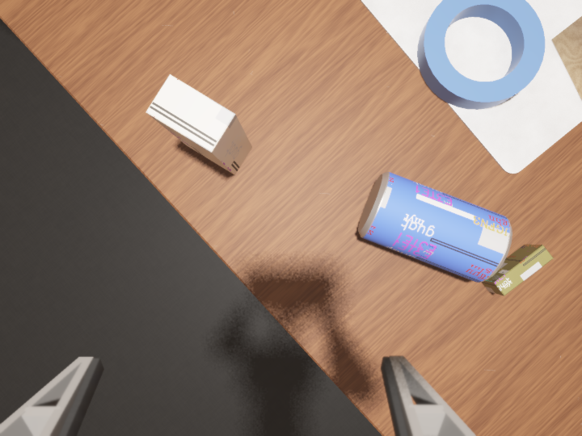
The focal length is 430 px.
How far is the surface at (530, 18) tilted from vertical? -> 90 deg
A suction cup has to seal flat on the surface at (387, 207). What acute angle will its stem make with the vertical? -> 4 deg
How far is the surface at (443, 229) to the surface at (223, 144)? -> 0.197 m
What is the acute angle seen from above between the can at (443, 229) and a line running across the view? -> 21 deg
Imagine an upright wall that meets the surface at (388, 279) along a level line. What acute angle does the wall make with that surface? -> 90 deg
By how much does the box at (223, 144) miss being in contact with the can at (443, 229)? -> 0.128 m
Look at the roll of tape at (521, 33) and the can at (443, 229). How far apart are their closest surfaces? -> 0.094 m
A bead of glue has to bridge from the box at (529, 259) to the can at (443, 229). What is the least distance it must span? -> 0.010 m
